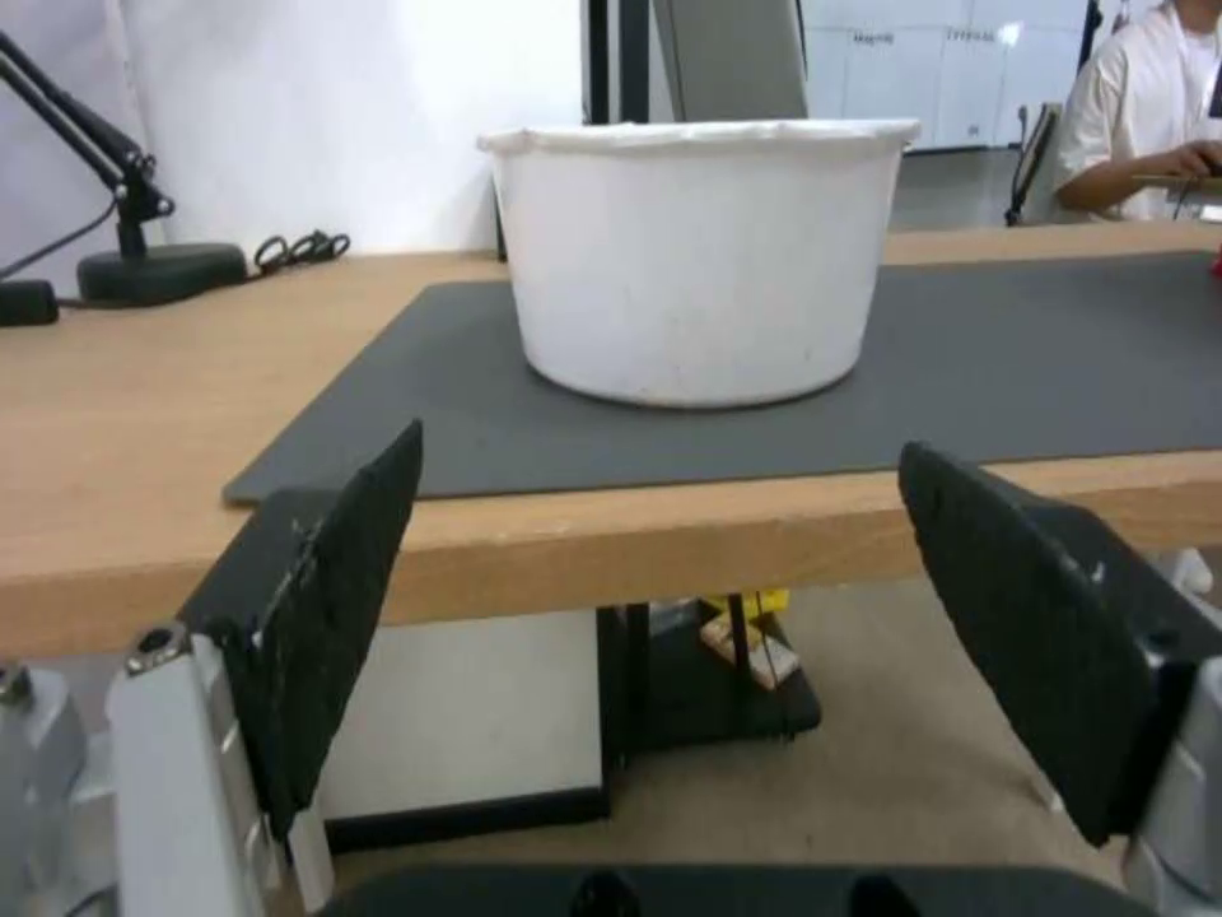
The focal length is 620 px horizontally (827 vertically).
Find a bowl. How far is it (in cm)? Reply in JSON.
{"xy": [700, 256], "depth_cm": 26.4}
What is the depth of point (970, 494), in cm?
10.5
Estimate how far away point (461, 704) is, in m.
1.02
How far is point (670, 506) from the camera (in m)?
0.24
